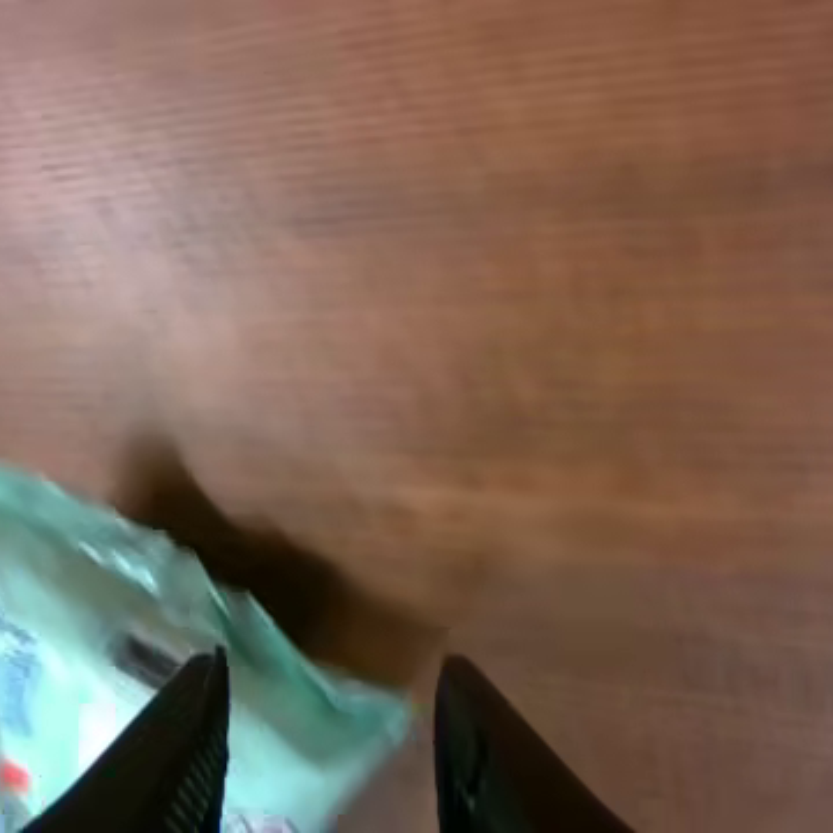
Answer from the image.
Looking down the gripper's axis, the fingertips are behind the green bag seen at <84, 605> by 1.8 centimetres.
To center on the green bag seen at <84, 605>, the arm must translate left.
